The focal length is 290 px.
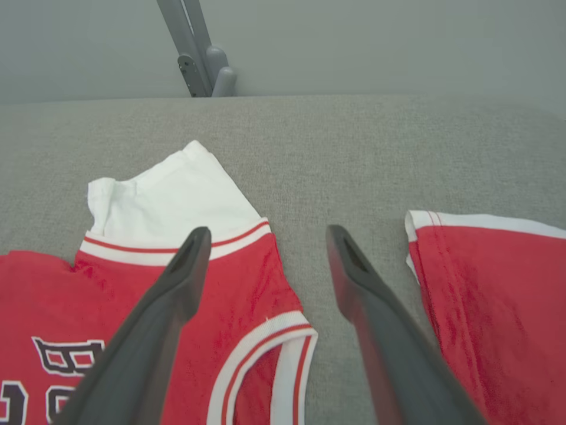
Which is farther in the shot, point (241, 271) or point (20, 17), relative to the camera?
point (20, 17)

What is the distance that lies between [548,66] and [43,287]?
824mm

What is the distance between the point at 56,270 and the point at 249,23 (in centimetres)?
49.7

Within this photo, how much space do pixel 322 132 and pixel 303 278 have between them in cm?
14.8

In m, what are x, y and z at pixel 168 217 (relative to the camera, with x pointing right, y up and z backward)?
(-0.100, -0.005, -0.246)

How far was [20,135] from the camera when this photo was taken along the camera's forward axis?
30.7 cm

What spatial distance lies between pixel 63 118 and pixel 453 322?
42.8 centimetres

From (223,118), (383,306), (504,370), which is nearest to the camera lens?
(383,306)

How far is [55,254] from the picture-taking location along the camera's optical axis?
237 millimetres

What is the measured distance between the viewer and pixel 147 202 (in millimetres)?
253

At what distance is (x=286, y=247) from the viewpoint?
0.772ft

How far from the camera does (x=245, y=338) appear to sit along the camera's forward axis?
0.203m

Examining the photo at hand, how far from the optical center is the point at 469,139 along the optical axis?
0.292 meters

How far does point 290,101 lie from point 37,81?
682mm

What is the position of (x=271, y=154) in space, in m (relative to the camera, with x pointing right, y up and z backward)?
(-0.011, 0.055, -0.278)

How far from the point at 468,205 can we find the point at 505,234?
51 millimetres

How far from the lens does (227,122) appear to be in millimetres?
303

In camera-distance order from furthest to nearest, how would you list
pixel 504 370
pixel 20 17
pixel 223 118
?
pixel 20 17 > pixel 223 118 > pixel 504 370

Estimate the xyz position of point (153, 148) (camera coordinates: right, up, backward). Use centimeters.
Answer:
(-13.2, 6.5, -28.7)

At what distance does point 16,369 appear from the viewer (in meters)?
0.188

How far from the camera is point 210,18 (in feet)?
1.647

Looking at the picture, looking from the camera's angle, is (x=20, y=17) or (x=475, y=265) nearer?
(x=475, y=265)

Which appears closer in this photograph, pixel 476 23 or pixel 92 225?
pixel 92 225
